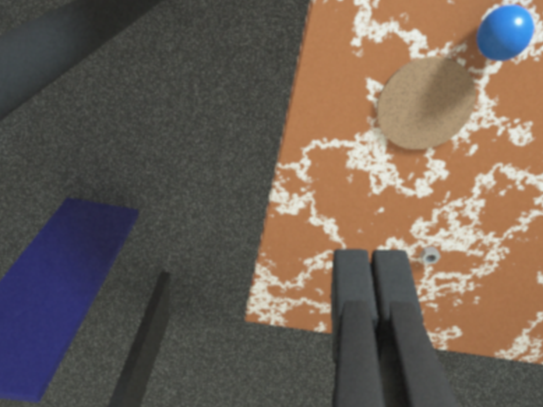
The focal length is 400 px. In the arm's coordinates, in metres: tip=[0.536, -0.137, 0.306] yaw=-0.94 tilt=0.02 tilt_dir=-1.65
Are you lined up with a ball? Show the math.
Ball: at (506, 32)
Spot straight below the gripper: (328, 8)
Offset right in the image ≈ 0.129 m
Offset up in the image ≈ -0.009 m
Image right, in the arm's axes = (cos(yaw), sin(yaw)) = (cos(-0.94), sin(-0.94)) = (0.590, -0.808)
Image up, in the arm's axes = (-sin(yaw), cos(yaw)) = (0.808, 0.590)
Move = offset right · image right + offset up · image up = 0.129 · (0.590, -0.808) + (-0.009) · (0.808, 0.590) = (0.069, -0.110) m
New position = tip + move = (0.536, -0.137) + (0.069, -0.110) = (0.605, -0.247) m
Length of the move = √(0.069² + (-0.110)²) = 0.130 m
Lined up (within 0.02 m)? 0.130 ≥ 0.02, so no
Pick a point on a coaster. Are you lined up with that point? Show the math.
Coaster: at (426, 102)
Spot straight below the gripper: (328, 8)
Offset right in the image ≈ 0.091 m
Offset up in the image ≈ -0.077 m
Image right, in the arm's axes = (cos(yaw), sin(yaw)) = (cos(-0.94), sin(-0.94)) = (0.590, -0.808)
Image up, in the arm's axes = (-sin(yaw), cos(yaw)) = (0.808, 0.590)
Move = offset right · image right + offset up · image up = 0.091 · (0.590, -0.808) + (-0.077) · (0.808, 0.590) = (-0.009, -0.119) m
New position = tip + move = (0.536, -0.137) + (-0.009, -0.119) = (0.527, -0.256) m
Length of the move = √((-0.009)² + (-0.119)²) = 0.119 m
Lined up (within 0.02 m)? 0.119 ≥ 0.02, so no
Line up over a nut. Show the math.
Nut: at (432, 254)
Spot straight below the gripper: (328, 8)
Offset right in the image ≈ 0.133 m
Offset up in the image ≈ -0.263 m
Image right, in the arm's axes = (cos(yaw), sin(yaw)) = (cos(-0.94), sin(-0.94)) = (0.590, -0.808)
Image up, in the arm's axes = (-sin(yaw), cos(yaw)) = (0.808, 0.590)
Move = offset right · image right + offset up · image up = 0.133 · (0.590, -0.808) + (-0.263) · (0.808, 0.590) = (-0.134, -0.263) m
New position = tip + move = (0.536, -0.137) + (-0.134, -0.263) = (0.402, -0.400) m
Length of the move = √((-0.134)² + (-0.263)²) = 0.295 m
Lined up before the move (within 0.02 m)? 0.295 ≥ 0.02, so no
